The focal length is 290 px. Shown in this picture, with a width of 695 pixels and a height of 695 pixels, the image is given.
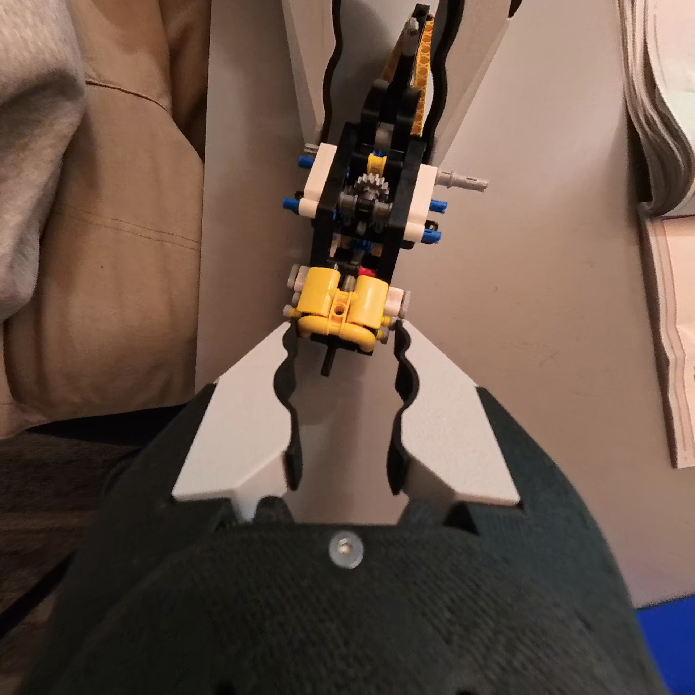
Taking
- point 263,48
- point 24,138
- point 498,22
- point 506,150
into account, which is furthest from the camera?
point 506,150

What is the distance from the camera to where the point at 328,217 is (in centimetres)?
12.9

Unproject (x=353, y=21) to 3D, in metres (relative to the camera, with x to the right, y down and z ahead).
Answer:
(0.004, -0.213, 0.191)

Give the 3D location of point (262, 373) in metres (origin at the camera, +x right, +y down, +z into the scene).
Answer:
(-0.028, 0.009, 0.096)

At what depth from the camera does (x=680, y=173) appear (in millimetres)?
191

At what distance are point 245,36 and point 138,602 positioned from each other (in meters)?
0.273

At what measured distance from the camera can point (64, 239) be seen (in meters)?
0.193

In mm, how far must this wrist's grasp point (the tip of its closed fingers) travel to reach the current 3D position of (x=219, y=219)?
106

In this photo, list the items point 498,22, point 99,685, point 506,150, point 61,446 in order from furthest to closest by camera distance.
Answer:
point 61,446 > point 506,150 > point 498,22 > point 99,685

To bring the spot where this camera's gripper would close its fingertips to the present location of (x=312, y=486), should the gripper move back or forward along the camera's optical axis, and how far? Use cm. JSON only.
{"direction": "forward", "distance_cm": 3.4}

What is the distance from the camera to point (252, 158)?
0.601ft

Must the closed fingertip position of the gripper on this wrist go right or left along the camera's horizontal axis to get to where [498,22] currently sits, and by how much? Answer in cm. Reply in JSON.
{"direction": "right", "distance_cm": 5.9}

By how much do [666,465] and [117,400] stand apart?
0.439 meters

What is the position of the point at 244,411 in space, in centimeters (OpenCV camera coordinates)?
(-2.9, 1.8, 8.2)

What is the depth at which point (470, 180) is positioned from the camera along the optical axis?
136 millimetres

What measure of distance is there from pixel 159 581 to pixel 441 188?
23.1cm

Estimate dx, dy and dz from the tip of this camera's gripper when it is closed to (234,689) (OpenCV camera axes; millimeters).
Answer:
(-14, 58, -116)

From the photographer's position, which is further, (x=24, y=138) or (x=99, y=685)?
(x=24, y=138)

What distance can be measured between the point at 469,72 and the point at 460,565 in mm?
172

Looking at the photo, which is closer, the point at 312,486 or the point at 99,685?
the point at 99,685

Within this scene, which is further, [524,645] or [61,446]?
[61,446]

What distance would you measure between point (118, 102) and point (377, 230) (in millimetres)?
206

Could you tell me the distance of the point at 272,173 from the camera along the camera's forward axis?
18.5 centimetres

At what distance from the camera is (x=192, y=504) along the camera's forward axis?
6.0 cm

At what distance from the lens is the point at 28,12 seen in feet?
0.442

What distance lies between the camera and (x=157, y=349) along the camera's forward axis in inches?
8.94

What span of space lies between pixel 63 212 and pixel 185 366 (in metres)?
0.128
